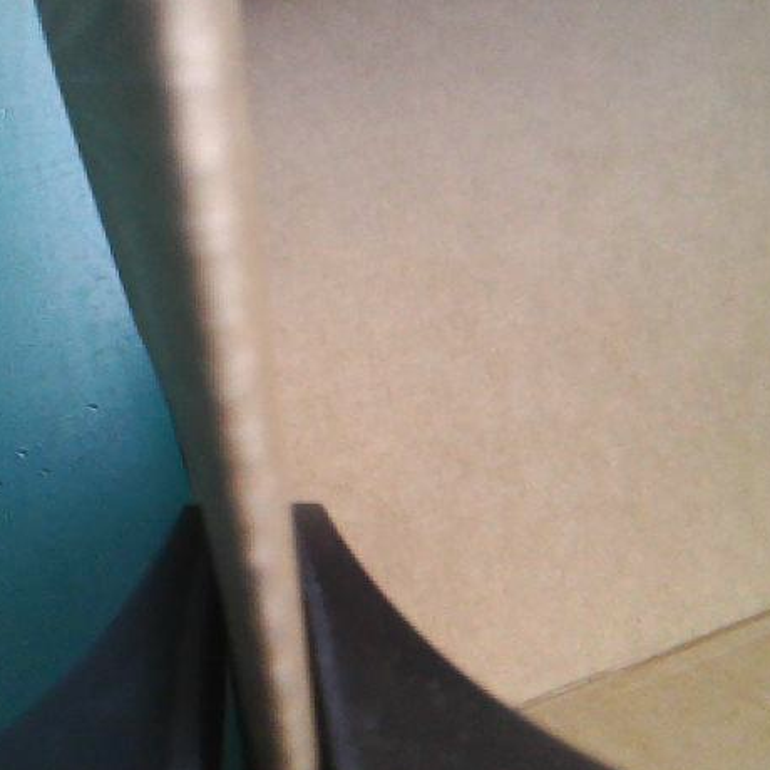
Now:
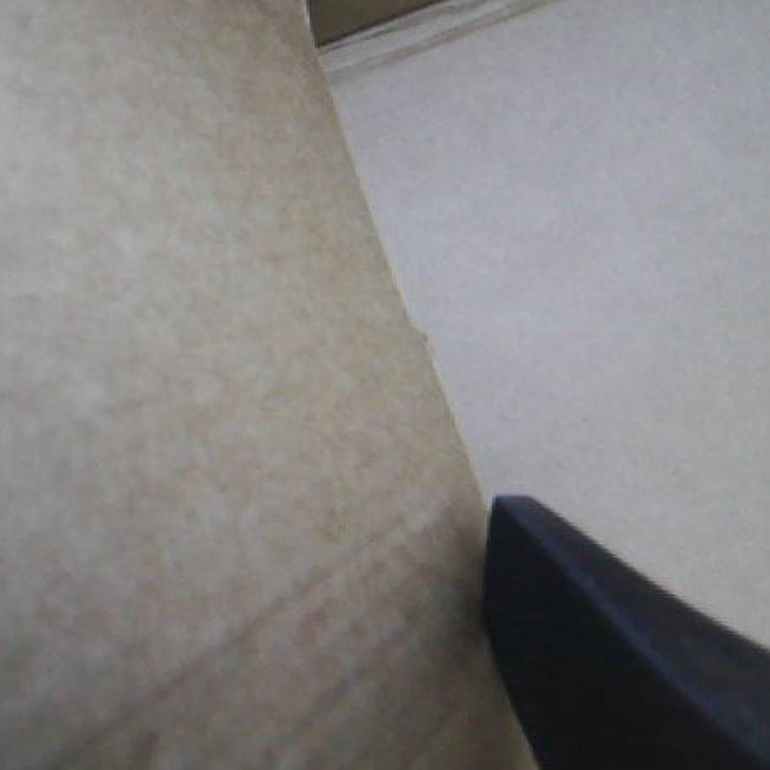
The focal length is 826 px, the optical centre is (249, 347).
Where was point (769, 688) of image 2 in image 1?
on the gripper
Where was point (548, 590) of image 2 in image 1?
on the gripper
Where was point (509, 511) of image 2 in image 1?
on the gripper
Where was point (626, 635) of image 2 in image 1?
on the gripper
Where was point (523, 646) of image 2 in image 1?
on the gripper
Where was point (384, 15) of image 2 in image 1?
out of view
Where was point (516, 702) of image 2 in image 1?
on the gripper
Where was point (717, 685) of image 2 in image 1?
on the gripper
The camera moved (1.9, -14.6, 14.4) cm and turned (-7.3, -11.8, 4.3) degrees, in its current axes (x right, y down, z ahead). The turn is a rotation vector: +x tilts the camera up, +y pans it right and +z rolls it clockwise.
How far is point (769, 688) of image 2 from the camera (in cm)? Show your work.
Match in image 1: it moves with the camera, so can't triangulate
Depth ≈ 7.0 cm
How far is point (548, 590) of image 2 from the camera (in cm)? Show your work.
Match in image 1: it moves with the camera, so can't triangulate
Depth ≈ 9.8 cm
